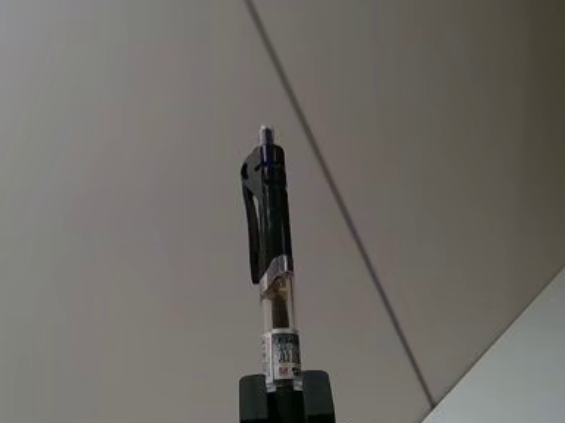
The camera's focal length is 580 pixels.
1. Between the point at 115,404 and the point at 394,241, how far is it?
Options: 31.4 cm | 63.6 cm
31.4 cm
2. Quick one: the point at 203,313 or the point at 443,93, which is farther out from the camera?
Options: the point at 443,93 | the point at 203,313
the point at 443,93
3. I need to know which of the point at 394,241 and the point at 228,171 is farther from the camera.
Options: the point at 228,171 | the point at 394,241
the point at 394,241
